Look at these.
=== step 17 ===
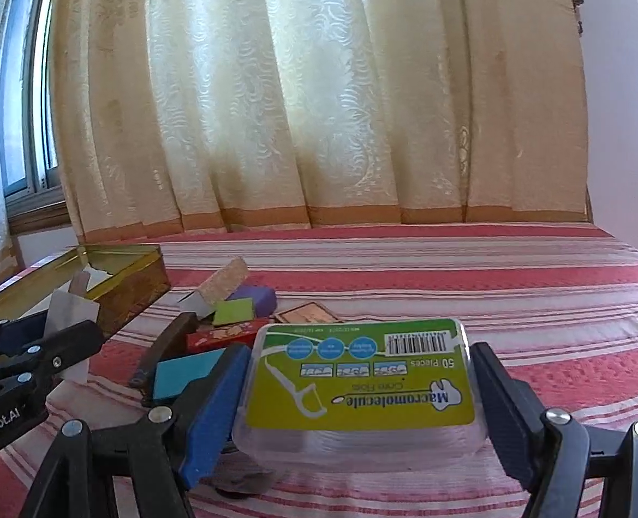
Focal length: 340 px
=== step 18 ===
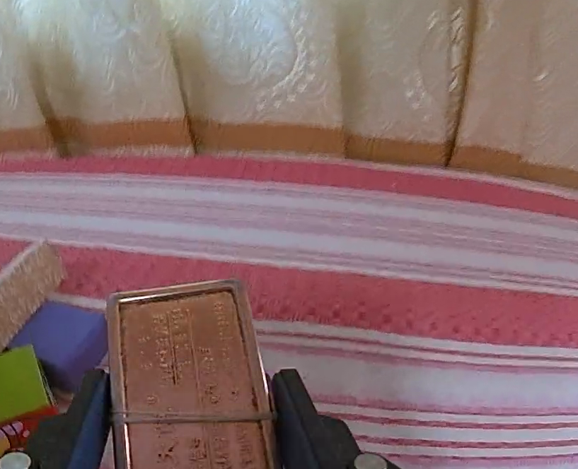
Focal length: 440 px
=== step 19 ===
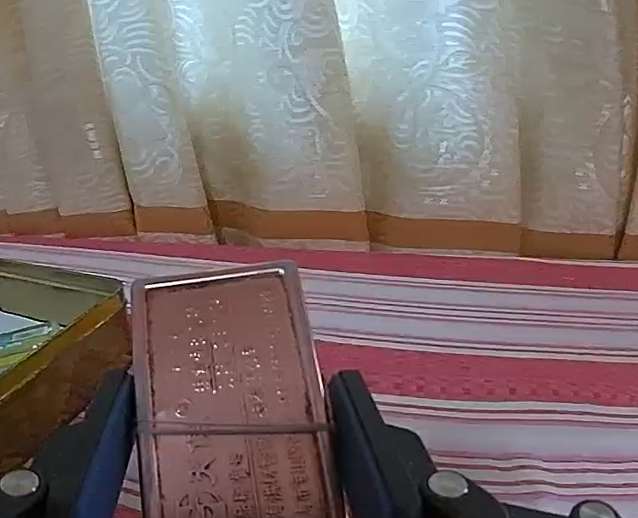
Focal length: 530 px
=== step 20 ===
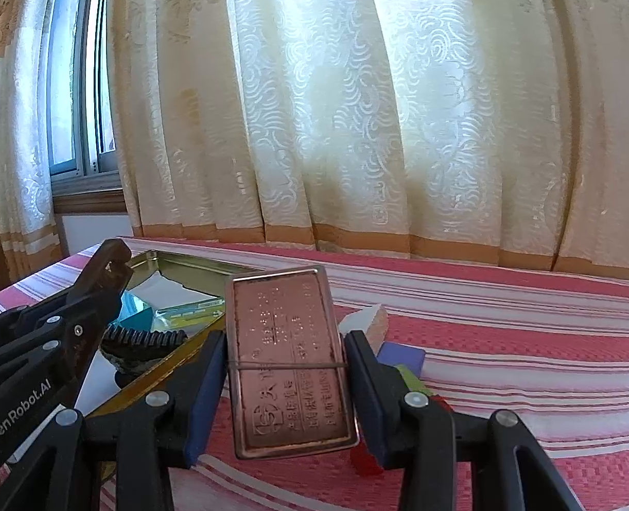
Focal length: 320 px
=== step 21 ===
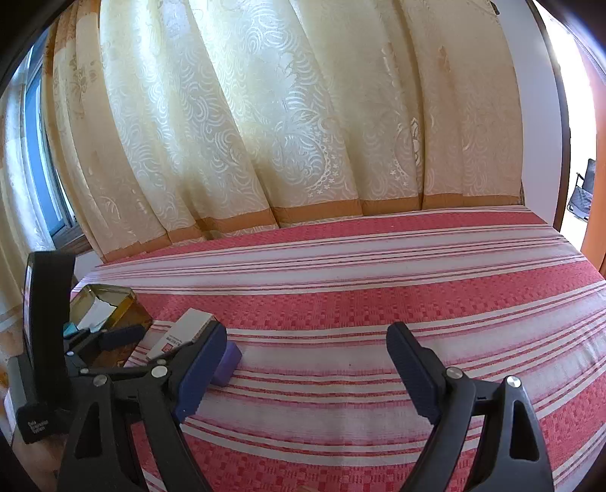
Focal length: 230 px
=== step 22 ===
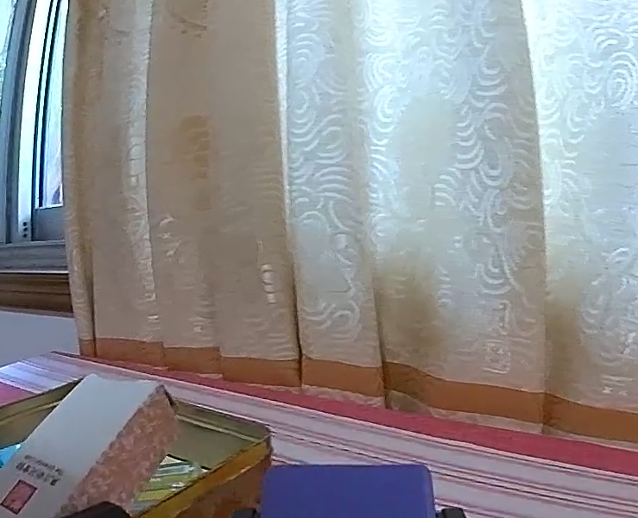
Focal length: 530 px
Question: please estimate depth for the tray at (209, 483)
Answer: About 250 mm.

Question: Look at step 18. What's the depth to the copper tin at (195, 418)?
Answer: About 100 mm.

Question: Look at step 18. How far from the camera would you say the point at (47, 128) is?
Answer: About 416 mm.

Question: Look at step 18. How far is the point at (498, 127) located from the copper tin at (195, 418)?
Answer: About 407 mm.

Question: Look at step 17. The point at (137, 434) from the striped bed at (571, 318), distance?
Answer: About 317 mm.

